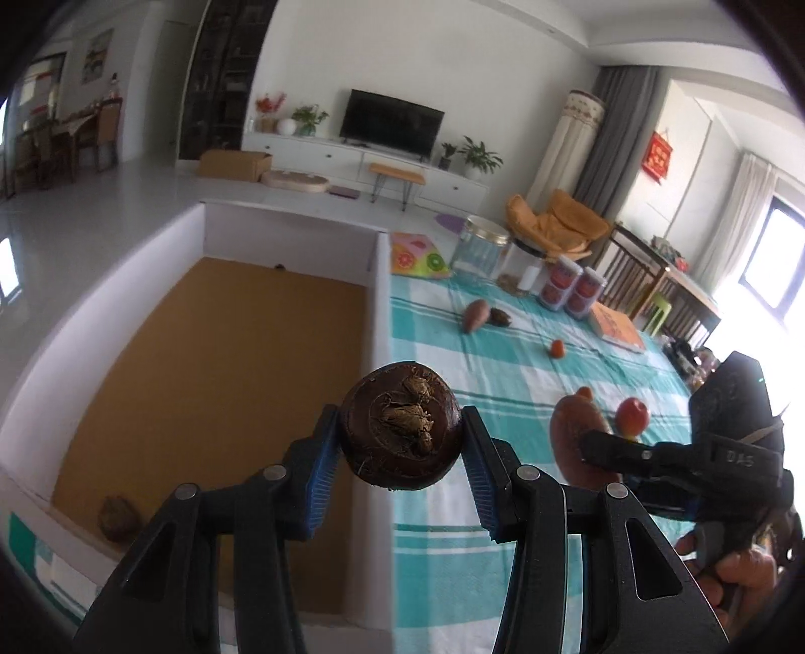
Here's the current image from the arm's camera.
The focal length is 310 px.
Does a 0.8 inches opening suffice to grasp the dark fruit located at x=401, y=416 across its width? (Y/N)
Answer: N.
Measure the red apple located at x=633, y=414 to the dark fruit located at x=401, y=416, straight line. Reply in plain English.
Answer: Going straight from the red apple located at x=633, y=414 to the dark fruit located at x=401, y=416 covers 48.2 centimeters.
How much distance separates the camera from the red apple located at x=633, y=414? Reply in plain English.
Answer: From the lens, the red apple located at x=633, y=414 is about 38.2 centimeters away.
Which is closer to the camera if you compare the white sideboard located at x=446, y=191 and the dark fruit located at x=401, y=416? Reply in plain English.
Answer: Of the white sideboard located at x=446, y=191 and the dark fruit located at x=401, y=416, the shallower in depth is the dark fruit.
